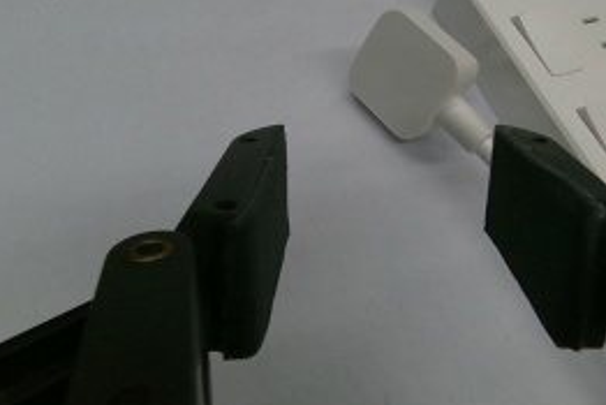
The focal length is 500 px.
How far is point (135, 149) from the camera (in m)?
0.167
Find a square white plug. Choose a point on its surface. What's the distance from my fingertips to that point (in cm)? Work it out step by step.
Where the fingertips would meet: pixel (401, 171), depth ≈ 11.2 cm
Square white plug: pixel (410, 72), depth ≈ 16.8 cm
Forward = object depth - fingertip depth = 16.8 - 11.2 = 5.6 cm
Right of the fingertips ≈ 0.8 cm
Down from the fingertips ≈ -3.2 cm
Distance = √(forward² + right² + down²) = √(5.6² + 0.8² + (-3.2)²) = 6.5 cm
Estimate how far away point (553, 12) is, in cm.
19.5
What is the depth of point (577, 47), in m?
0.187
